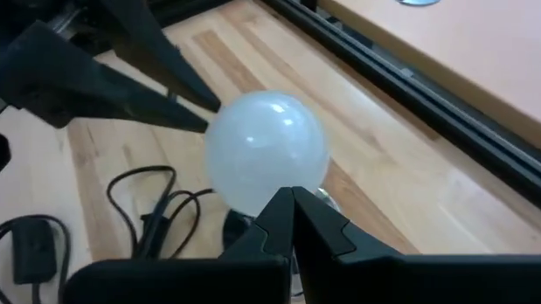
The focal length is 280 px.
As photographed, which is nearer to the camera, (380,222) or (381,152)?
(380,222)

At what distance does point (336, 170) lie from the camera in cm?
26.9

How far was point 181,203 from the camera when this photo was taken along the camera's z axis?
0.267 meters

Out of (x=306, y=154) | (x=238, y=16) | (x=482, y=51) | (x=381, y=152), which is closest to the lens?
(x=306, y=154)

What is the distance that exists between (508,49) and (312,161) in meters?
0.362

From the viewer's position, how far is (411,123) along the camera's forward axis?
0.292 meters

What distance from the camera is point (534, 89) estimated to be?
0.291 m

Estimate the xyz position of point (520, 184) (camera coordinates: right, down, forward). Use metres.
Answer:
(0.209, 0.027, 0.234)

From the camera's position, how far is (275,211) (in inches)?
3.24

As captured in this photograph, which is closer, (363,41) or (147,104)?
(147,104)

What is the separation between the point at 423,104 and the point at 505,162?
0.086 metres

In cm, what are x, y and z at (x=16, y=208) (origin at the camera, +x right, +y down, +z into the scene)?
(-25.4, 5.6, 28.4)

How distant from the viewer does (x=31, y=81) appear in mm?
108

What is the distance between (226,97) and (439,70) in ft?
0.831

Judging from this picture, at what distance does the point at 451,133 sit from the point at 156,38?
26.7cm

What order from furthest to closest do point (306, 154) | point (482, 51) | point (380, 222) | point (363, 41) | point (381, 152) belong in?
point (363, 41) > point (482, 51) > point (381, 152) > point (380, 222) > point (306, 154)

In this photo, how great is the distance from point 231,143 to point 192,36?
1.223 ft

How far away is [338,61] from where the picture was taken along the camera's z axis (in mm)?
362

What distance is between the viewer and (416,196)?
24.5 cm

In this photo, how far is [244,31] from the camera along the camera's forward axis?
1.397ft

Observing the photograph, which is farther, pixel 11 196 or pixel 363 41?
pixel 363 41

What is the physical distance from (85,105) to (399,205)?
0.773 feet

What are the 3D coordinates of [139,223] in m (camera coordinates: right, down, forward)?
(-0.119, 0.065, 0.260)
